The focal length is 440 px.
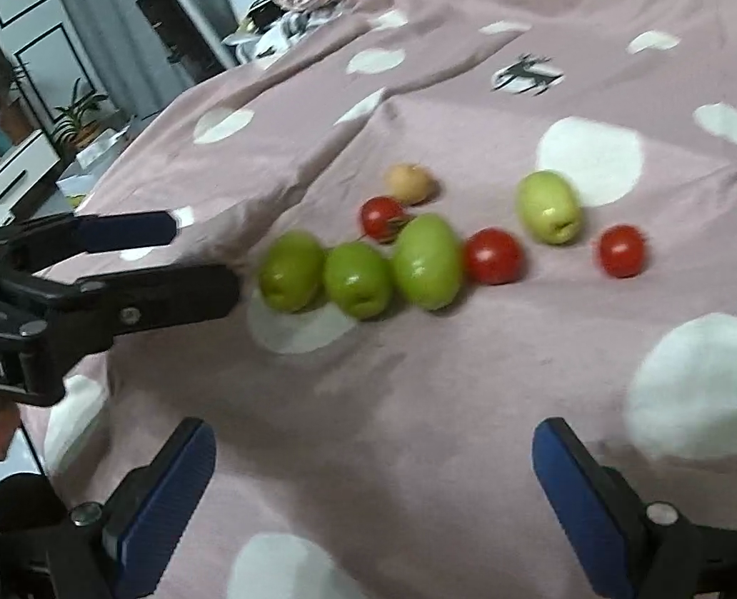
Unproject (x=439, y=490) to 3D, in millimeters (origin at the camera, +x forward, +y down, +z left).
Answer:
(151, 71, -26)

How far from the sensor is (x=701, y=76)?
302 millimetres

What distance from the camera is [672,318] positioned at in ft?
0.503

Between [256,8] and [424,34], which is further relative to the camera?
[256,8]

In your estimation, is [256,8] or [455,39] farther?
[256,8]

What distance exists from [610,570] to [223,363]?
0.196 m

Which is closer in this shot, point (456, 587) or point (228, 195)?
point (456, 587)

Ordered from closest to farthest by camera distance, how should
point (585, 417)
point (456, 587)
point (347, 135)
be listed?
point (456, 587) < point (585, 417) < point (347, 135)

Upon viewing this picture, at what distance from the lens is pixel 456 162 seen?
0.924 feet

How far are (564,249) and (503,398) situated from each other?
9.5cm

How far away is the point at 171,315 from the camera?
12.0cm

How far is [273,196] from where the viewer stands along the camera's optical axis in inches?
10.56

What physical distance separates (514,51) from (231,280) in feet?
1.444

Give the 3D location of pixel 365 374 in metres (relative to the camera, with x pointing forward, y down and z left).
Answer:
(0.199, 0.034, 0.002)

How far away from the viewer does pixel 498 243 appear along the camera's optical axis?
203 mm

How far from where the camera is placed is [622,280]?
0.190 meters

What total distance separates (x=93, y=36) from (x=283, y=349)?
2.400 meters

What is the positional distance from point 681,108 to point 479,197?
0.742ft

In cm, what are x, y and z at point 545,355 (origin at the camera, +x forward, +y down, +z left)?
(17.6, 2.4, -7.6)

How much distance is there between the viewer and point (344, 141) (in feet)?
0.984

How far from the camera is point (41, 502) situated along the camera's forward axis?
0.608 ft

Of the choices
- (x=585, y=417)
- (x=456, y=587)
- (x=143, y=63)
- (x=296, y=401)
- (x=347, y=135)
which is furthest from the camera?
(x=143, y=63)

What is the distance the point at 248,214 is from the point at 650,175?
0.249m
